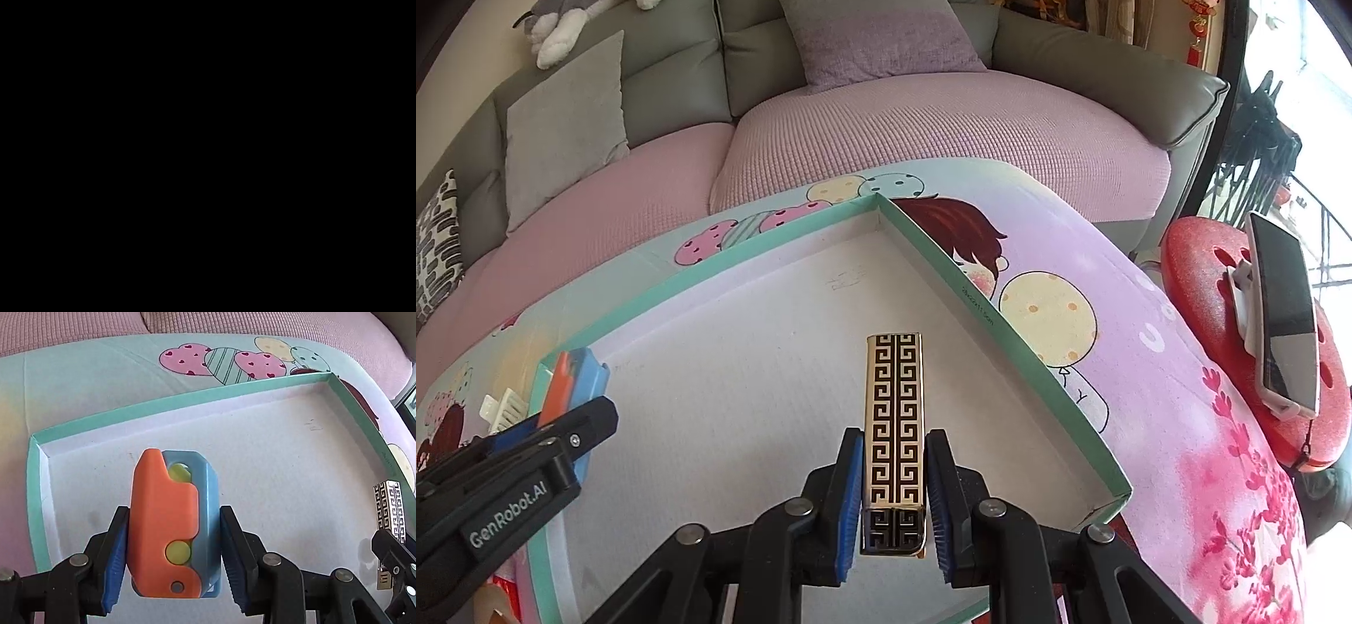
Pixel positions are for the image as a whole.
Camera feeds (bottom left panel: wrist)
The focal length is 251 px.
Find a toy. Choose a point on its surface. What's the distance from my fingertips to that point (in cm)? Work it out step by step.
Where the fingertips would meet: pixel (171, 514), depth ≈ 13.1 cm
Toy: pixel (175, 523), depth ≈ 10.0 cm
Forward = object depth − fingertip depth = 10.0 − 13.1 = -3.1 cm
Right of the fingertips ≈ 0.2 cm
Down from the fingertips ≈ -0.4 cm
Distance = √(forward² + right² + down²) = √((-3.1)² + 0.2² + (-0.4)²) = 3.1 cm
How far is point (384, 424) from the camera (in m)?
0.225
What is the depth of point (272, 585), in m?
0.065
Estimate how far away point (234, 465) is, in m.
0.187
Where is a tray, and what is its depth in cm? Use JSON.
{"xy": [38, 495], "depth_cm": 14.4}
